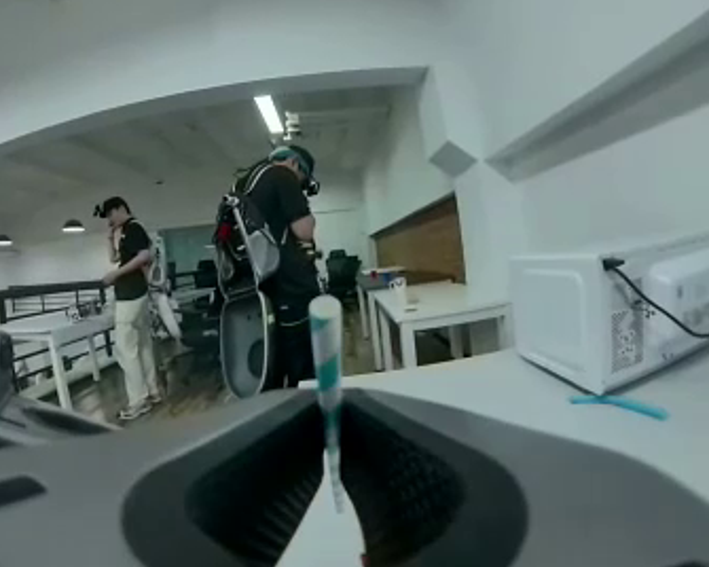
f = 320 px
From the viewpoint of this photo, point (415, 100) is 2.7 metres away.
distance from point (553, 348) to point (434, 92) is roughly 1.6 metres
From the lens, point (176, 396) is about 2.4 metres away.
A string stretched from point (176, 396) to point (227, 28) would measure 2.8 metres.
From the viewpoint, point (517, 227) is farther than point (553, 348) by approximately 1.0 metres.
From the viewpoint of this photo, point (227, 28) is 1.5 metres away.
